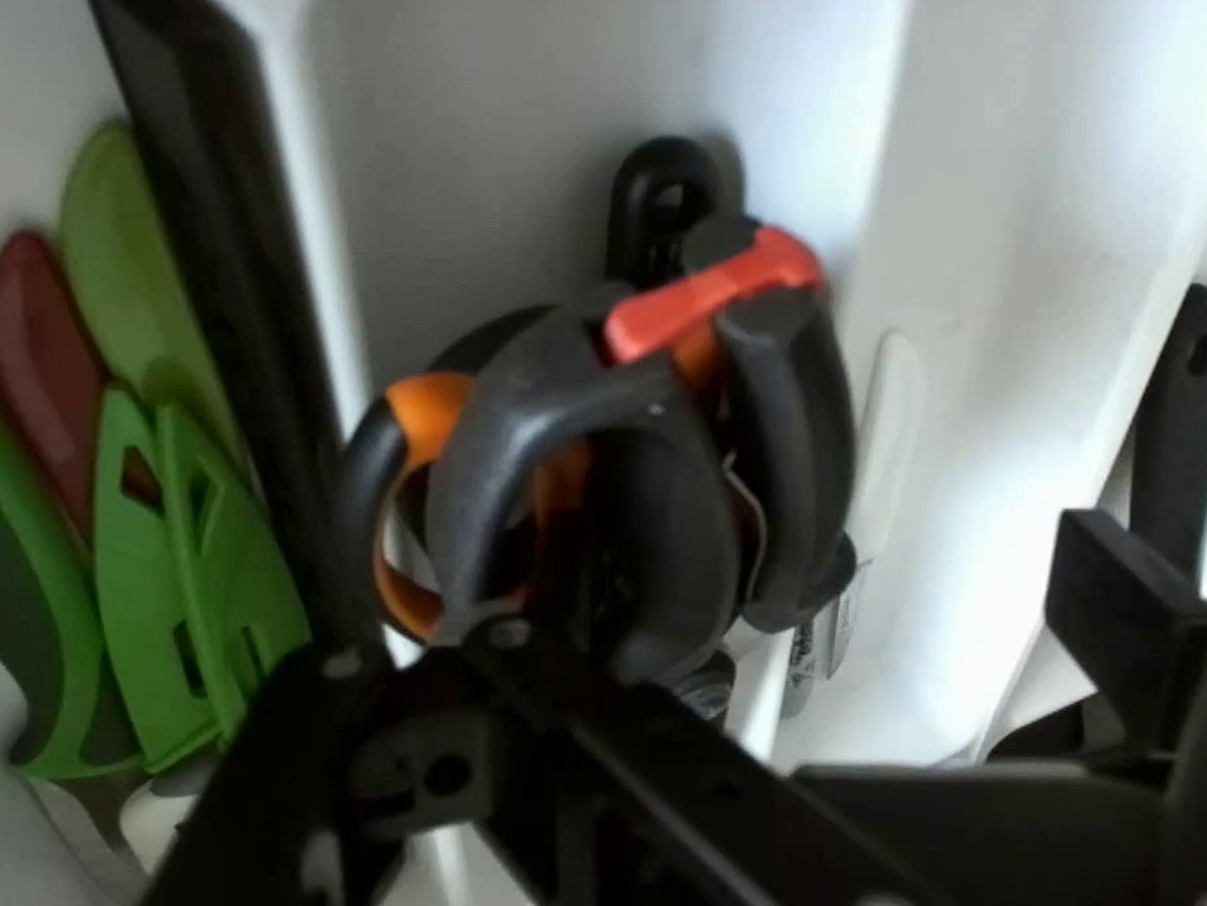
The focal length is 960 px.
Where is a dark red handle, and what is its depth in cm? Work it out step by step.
Location: (42, 353)
Edge pixels: (3, 406), (101, 362)
Apparent size = √((101 - 3)² + (406 - 362)²) = 107 px
Physical size ≈ 1.7 cm
Distance = focal length · physical size / apparent size = 960 · 1.7 / 107 = 15.3 cm
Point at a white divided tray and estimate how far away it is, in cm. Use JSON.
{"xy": [982, 158], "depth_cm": 22.9}
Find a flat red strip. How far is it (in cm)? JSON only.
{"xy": [711, 301], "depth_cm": 13.0}
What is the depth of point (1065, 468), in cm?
25.7
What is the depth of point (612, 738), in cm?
9.0
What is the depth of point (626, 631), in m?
0.153
